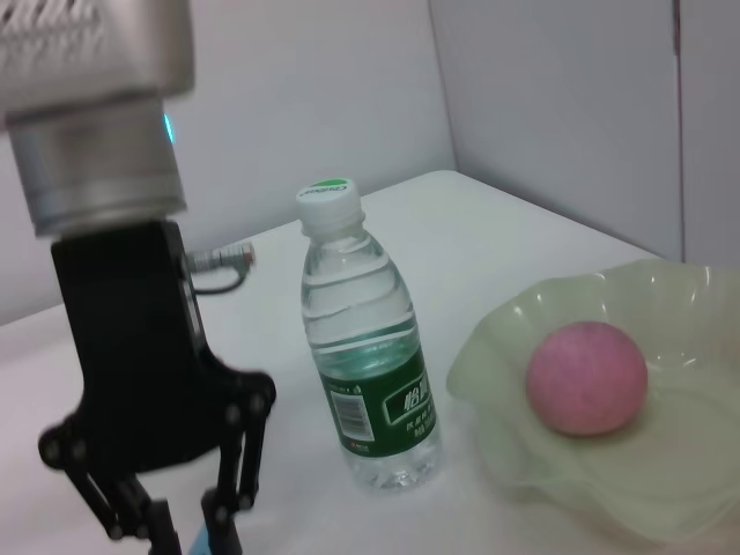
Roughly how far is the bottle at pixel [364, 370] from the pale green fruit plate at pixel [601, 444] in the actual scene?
roughly 0.146 metres
